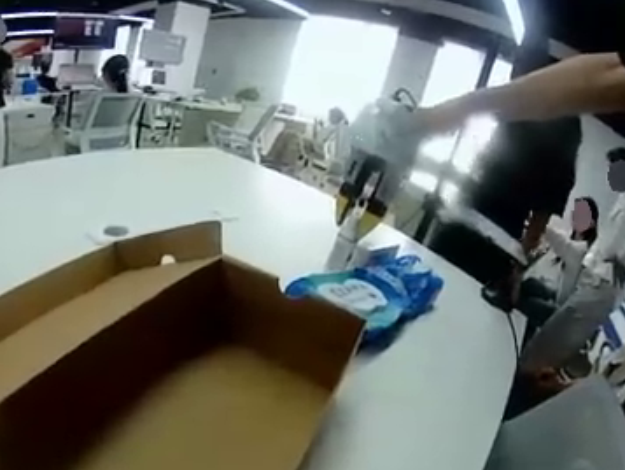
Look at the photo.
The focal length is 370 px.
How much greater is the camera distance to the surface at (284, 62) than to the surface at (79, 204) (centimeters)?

414.0 centimeters.

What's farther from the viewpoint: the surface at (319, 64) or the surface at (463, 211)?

The surface at (319, 64).

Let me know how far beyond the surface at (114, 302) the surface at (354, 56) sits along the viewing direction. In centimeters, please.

400.9 centimeters.

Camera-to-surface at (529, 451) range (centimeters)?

31.3 centimeters.

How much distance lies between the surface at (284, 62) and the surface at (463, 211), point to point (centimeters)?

441.0 centimeters.

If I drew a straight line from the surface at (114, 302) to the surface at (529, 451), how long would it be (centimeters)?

45.9 centimeters.

